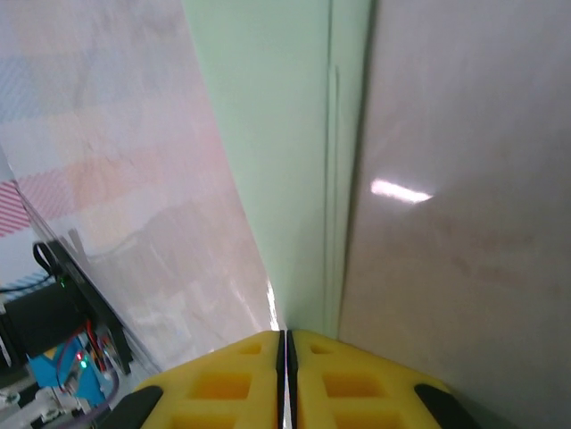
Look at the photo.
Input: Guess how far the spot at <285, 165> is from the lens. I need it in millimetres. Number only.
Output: 71
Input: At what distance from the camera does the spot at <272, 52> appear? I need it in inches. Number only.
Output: 2.5
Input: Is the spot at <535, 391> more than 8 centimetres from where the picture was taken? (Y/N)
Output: N
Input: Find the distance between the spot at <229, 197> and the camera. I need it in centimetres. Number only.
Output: 9.2
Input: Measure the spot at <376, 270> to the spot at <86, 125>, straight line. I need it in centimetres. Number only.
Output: 15.5
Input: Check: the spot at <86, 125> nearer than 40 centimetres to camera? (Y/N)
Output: Y
